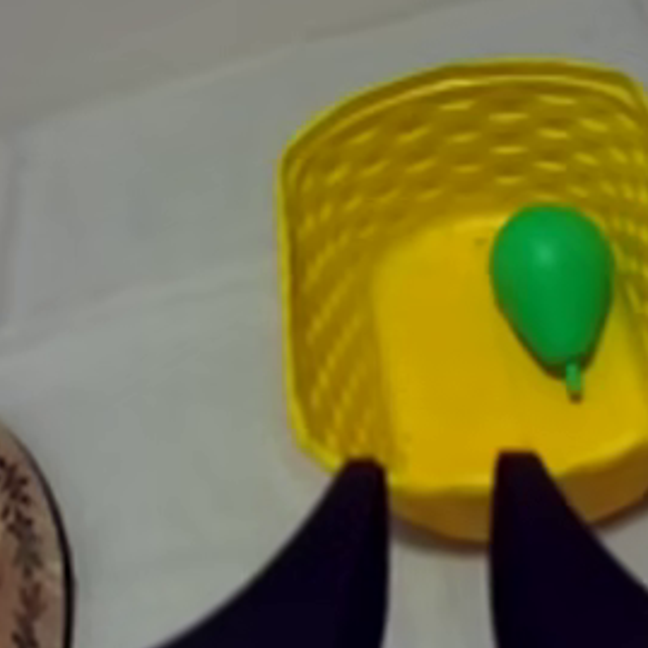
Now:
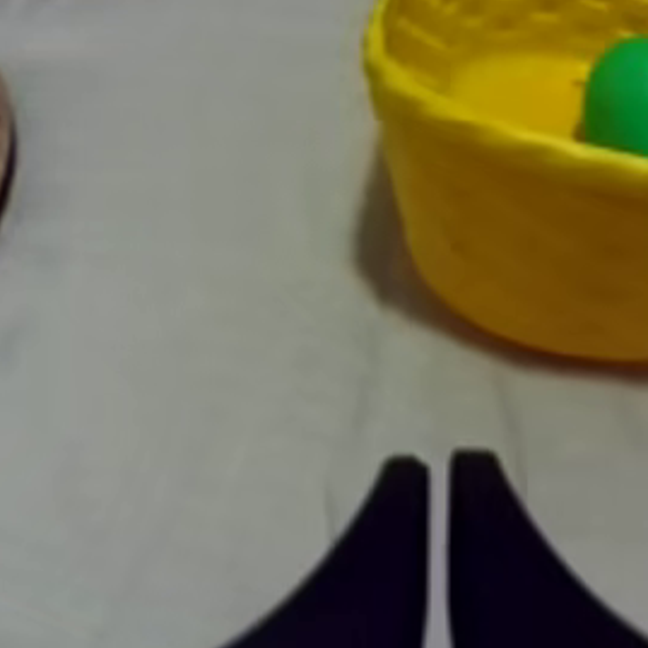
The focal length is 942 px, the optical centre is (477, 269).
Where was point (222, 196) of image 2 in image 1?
[231, 483]
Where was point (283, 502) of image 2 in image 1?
out of view
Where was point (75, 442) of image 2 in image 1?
out of view
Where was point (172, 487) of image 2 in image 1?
out of view
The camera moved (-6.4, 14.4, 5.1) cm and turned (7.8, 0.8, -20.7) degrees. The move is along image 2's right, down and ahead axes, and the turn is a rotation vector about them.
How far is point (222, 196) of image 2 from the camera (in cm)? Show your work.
Match in image 1: (231, 483)
Lens distortion: too large to triangulate
Depth ≈ 37.9 cm
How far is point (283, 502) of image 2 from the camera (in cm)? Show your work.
Match in image 1: out of view, so can't triangulate
Depth ≈ 28.7 cm
